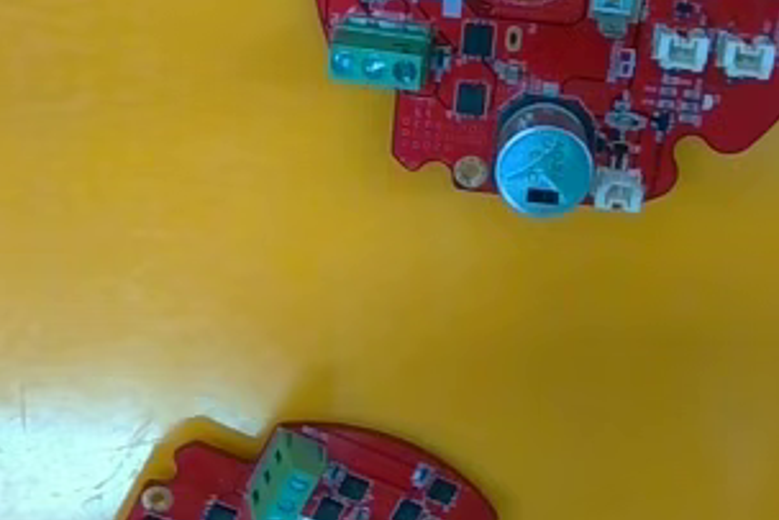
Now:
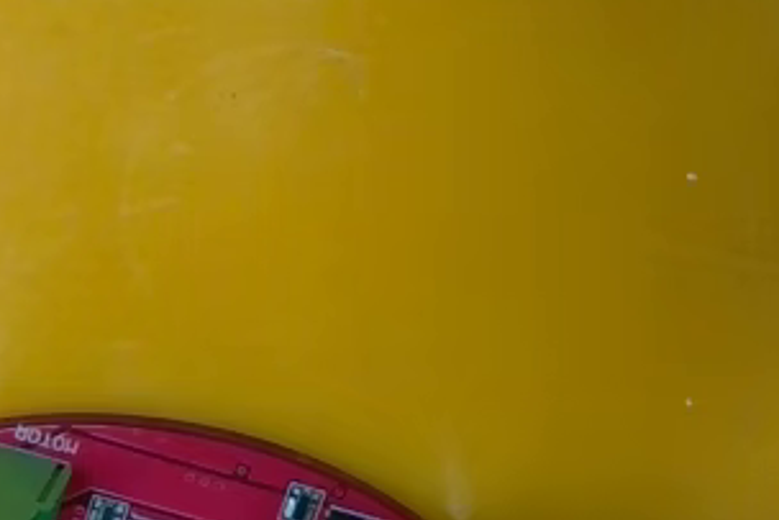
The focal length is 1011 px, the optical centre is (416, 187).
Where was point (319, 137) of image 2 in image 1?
[432, 337]
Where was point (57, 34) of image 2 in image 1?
[331, 286]
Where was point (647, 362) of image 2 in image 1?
[556, 444]
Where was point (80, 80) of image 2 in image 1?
[336, 304]
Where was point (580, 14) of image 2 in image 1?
[548, 302]
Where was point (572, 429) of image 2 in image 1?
[519, 469]
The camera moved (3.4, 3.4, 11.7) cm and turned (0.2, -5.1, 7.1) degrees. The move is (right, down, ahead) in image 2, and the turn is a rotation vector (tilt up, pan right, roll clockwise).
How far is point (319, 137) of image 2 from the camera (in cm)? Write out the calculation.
In image 1: (432, 337)
Lens distortion: small
Corrected for the turn = (432, 337) rotated by (-0.2, 5.1, -7.1) degrees = (541, 333)
Parallax in x = 541 - 319 = 222 px
Pixels from centre = 541 - 416 = 125 px
Depth = (focal length * move right - pixels from centre * move ahead) / parallax = (1011 * 3.4 - 125 * 11.7) / 222 = (3437.4 - 1462.5) / 222 = 1974.9 / 222 = 8.9 cm
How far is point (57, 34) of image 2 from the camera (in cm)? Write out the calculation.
In image 1: (331, 286)
Lens distortion: small
Corrected for the turn = (331, 286) rotated by (-0.2, 5.1, -7.1) degrees = (434, 293)
Parallax in x = 434 - 57 = 377 px
Pixels from centre = 434 - 416 = 18 px
Depth = (focal length * move right - pixels from centre * move ahead) / parallax = (1011 * 3.4 - 18 * 11.7) / 377 = (3437.4 - 210.6) / 377 = 3226.8 / 377 = 8.6 cm
